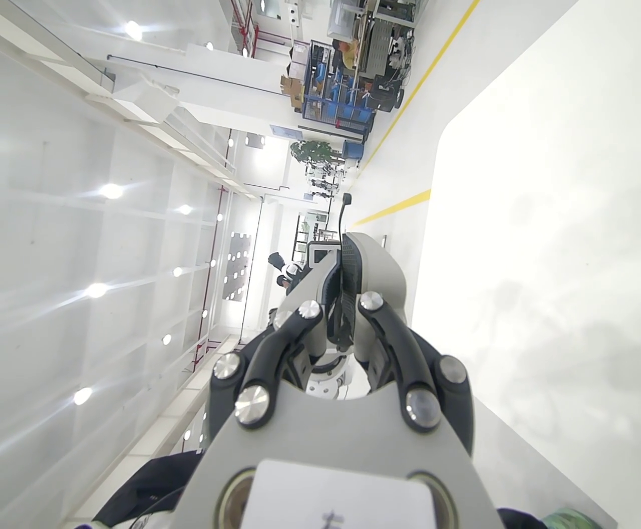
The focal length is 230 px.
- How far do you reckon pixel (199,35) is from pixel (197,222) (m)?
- 4.67 m
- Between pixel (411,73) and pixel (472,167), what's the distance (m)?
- 3.39 m
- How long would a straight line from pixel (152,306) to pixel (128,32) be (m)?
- 5.65 m
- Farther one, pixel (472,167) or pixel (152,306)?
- pixel (152,306)
